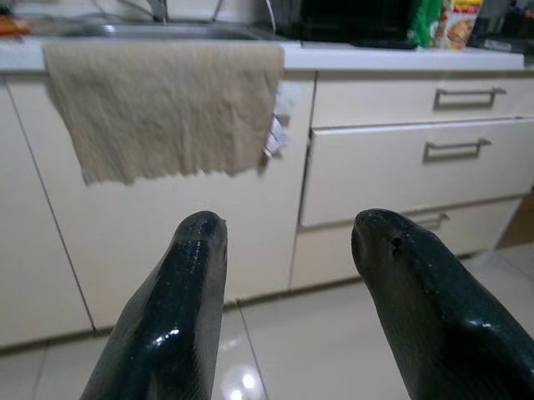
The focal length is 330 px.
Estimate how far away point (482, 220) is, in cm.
110.0
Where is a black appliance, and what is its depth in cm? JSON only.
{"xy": [380, 22], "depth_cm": 81.5}
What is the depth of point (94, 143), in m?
0.634
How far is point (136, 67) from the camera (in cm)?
57.3
